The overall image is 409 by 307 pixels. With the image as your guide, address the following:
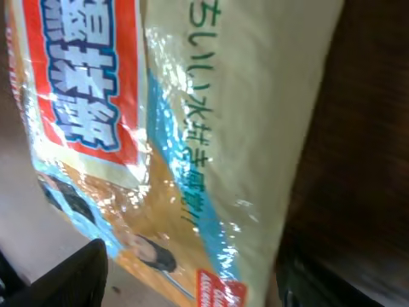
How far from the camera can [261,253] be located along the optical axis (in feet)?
0.241

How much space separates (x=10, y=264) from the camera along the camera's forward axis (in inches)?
16.01

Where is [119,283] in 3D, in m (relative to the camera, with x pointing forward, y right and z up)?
(0.188, -0.059, -0.090)

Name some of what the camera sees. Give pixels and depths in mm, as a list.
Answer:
- packet (178,128): 69 mm

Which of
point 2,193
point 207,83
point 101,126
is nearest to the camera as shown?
point 207,83

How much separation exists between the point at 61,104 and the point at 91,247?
1.82 inches

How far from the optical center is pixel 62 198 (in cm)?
11.1

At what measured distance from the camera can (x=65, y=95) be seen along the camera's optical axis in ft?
0.276

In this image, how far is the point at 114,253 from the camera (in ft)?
0.360

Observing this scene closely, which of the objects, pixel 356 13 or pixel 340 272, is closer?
pixel 356 13

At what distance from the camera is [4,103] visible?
21.6cm

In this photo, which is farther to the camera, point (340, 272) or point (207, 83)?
point (340, 272)

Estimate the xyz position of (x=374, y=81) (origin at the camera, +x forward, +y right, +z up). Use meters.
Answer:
(0.067, 0.040, 0.017)

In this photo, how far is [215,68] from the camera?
0.197 feet

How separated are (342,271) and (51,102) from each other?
4.22 inches

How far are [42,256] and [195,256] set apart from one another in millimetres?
276

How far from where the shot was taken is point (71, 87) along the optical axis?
0.268 ft

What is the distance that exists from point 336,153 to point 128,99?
59mm
